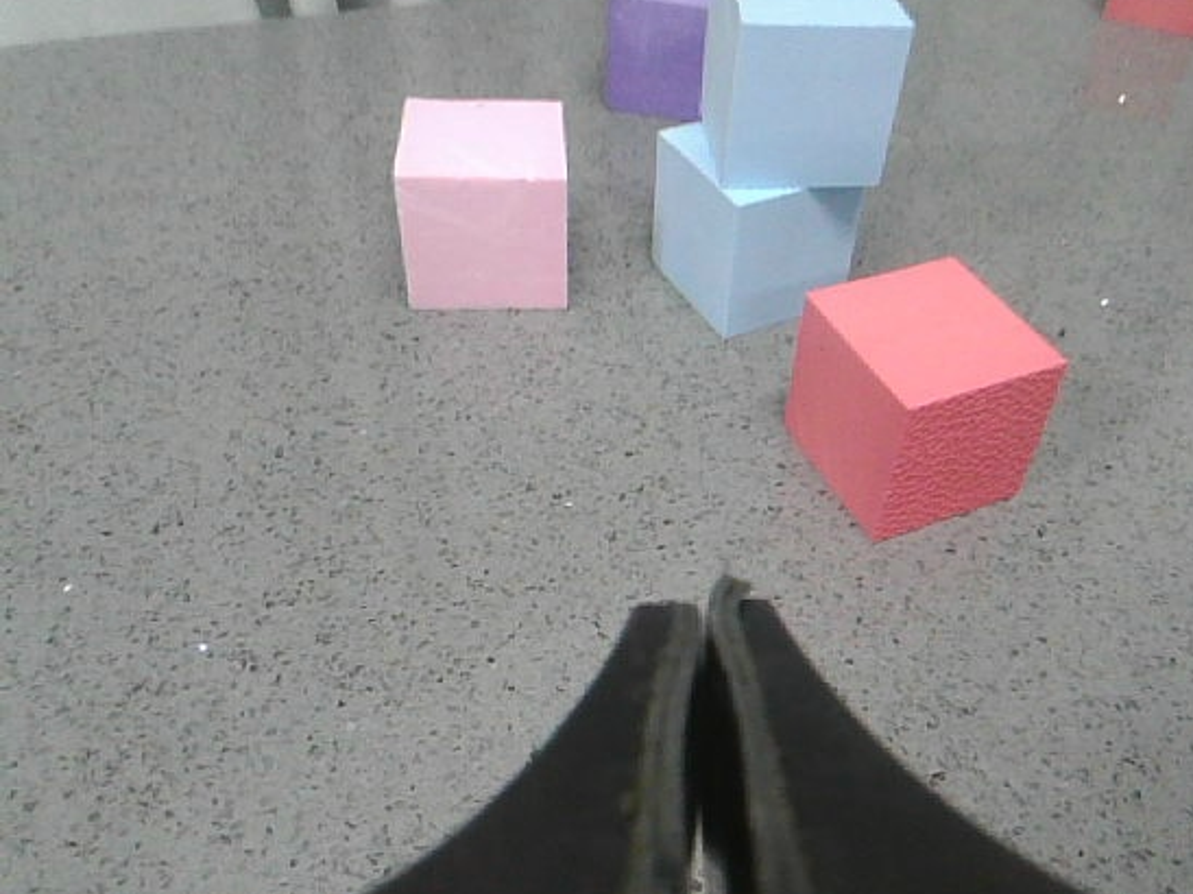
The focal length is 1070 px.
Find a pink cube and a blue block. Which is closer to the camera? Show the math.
Pink cube: pixel (923, 391), depth ≈ 31.7 cm
Blue block: pixel (744, 254), depth ≈ 39.9 cm
Compare the depths: 31.7 < 39.9
Closer: pink cube
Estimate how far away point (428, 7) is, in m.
0.638
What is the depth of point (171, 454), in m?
0.359
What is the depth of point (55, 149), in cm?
49.4
